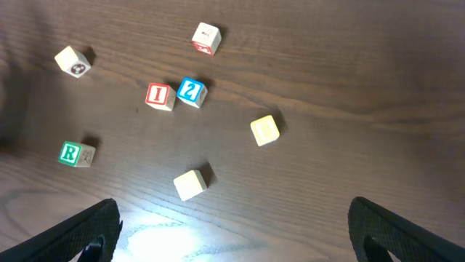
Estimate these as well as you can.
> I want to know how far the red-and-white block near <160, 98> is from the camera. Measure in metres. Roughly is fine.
0.33 metres
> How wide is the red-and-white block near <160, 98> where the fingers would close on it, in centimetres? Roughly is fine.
4 centimetres
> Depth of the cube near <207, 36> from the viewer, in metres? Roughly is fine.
0.33 metres
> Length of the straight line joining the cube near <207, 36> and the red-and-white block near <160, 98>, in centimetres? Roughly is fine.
11 centimetres
